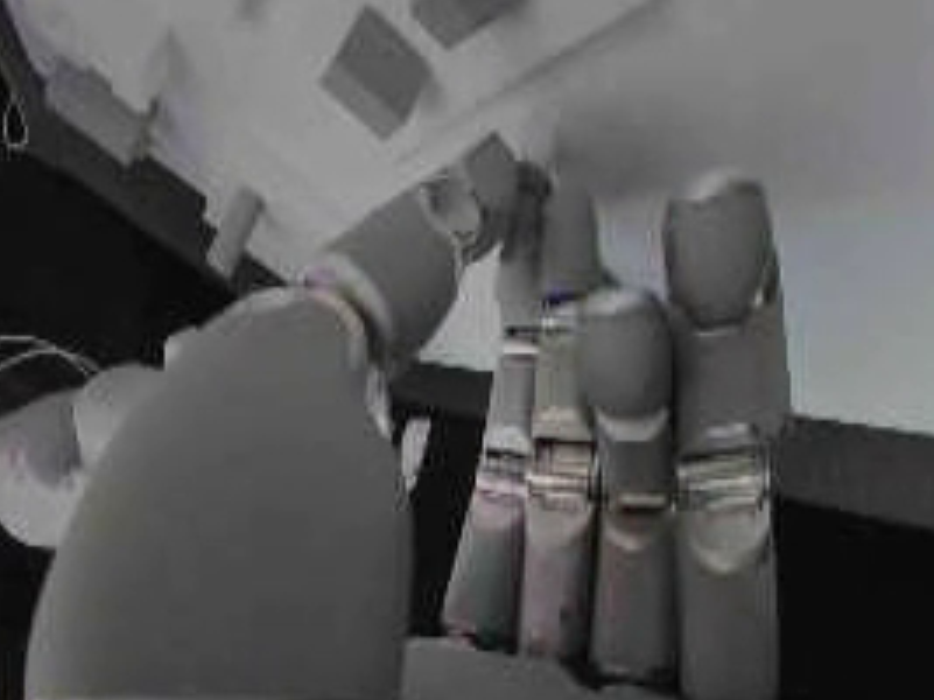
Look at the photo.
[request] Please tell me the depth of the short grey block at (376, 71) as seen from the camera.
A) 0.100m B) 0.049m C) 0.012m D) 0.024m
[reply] A)
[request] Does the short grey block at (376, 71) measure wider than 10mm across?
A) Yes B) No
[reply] A)
